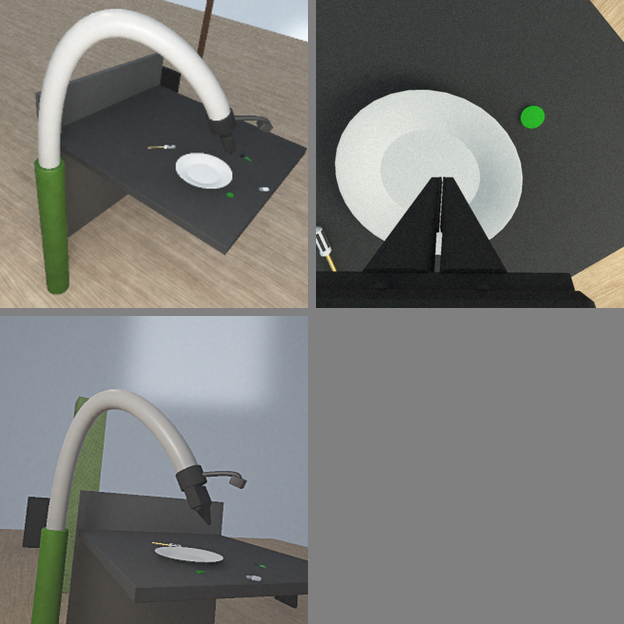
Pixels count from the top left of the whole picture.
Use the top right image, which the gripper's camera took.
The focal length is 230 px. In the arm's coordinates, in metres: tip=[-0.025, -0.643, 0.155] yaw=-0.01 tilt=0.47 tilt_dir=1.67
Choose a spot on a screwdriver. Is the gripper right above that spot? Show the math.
Screwdriver: at (322, 245)
Spot straight below the gripper: (456, 124)
Gap right in the picture ≈ -0.166 m
Gap up in the picture ≈ -0.154 m
Picture right, in the arm's axes = (cos(yaw), sin(yaw)) = (cos(-0.01), sin(-0.01)) = (1.000, -0.010)
Picture up, in the arm's axes = (-sin(yaw), cos(yaw)) = (0.010, 1.000)
Move = gap right × picture right + gap up × picture up = -0.166 × (1.000, -0.010) + (-0.154) × (0.010, 1.000) = (-0.168, -0.152) m
Goal = tip + move = (-0.025, -0.643) + (-0.168, -0.152) = (-0.193, -0.795) m
Distance to move = √((-0.168)² + (-0.152)²) = 0.227 m
Lined up (within 0.02 m)? 0.227 ≥ 0.02, so no
